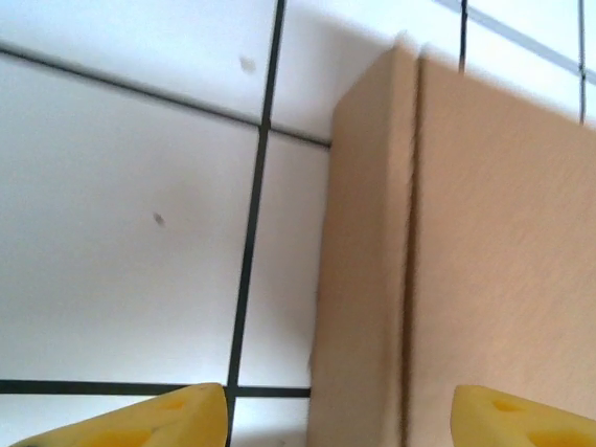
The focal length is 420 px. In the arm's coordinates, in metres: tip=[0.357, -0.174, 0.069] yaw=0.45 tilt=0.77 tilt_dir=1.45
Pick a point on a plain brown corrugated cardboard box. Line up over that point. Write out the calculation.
Plain brown corrugated cardboard box: at (509, 271)
Spot straight below the gripper: (255, 374)
Offset right in the picture ≈ 0.071 m
Offset up in the picture ≈ 0.036 m
Picture right, in the arm's axes = (cos(yaw), sin(yaw)) = (cos(0.45), sin(0.45)) = (0.900, 0.435)
Picture up, in the arm's axes = (-sin(yaw), cos(yaw)) = (-0.435, 0.900)
Move = offset right × picture right + offset up × picture up = 0.071 × (0.900, 0.435) + 0.036 × (-0.435, 0.900) = (0.048, 0.063) m
New position = tip + move = (0.357, -0.174) + (0.048, 0.063) = (0.405, -0.111) m
Length of the move = √(0.048² + 0.063²) = 0.079 m
Lined up before moving (within 0.02 m)? 0.079 ≥ 0.02, so no
